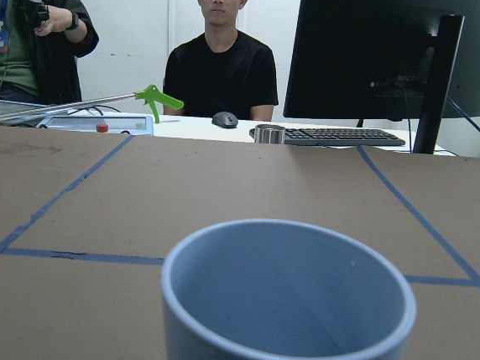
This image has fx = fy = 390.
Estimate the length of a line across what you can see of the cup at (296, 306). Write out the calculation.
Physical size ≈ 7.6 cm
Endpoints: (163, 306), (416, 306)
Size in pixels = 416 - 163 = 253 px
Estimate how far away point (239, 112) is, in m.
1.532
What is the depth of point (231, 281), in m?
0.161
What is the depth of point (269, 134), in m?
0.716
